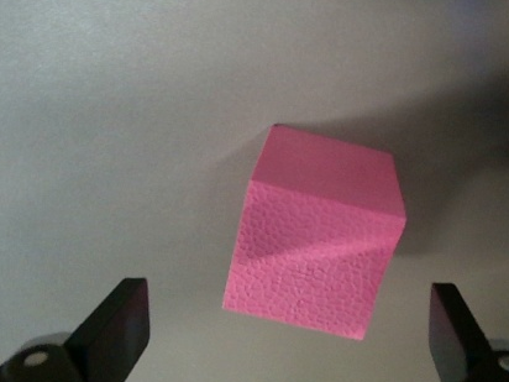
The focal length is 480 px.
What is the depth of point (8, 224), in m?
0.252
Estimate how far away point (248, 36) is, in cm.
21.4
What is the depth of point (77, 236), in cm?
25.3
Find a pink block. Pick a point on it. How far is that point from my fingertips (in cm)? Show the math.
Where the fingertips would meet: at (290, 307), depth: about 16.4 cm
Pink block: at (323, 213), depth: about 17.6 cm
Forward = object depth - fingertip depth = 17.6 - 16.4 = 1.2 cm
Right of the fingertips: about 1.1 cm
Down from the fingertips: about -3.0 cm
Straight-line distance = sqrt(forward^2 + right^2 + down^2) = sqrt(1.2^2 + 1.1^2 + (-3.0)^2) = 3.4 cm
